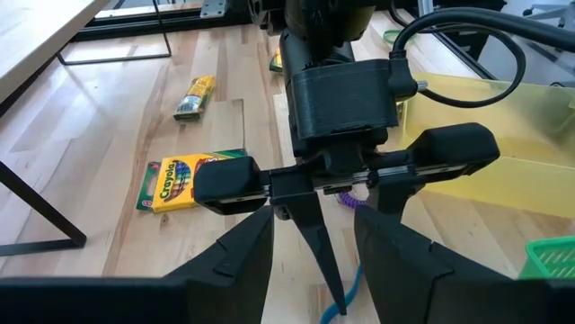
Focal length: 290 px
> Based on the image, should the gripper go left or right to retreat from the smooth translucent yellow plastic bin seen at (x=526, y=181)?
left
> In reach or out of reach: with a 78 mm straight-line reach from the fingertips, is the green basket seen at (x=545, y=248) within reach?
no
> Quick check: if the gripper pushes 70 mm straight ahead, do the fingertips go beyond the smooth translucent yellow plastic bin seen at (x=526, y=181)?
no
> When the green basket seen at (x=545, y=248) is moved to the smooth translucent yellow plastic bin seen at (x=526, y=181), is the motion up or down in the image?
up
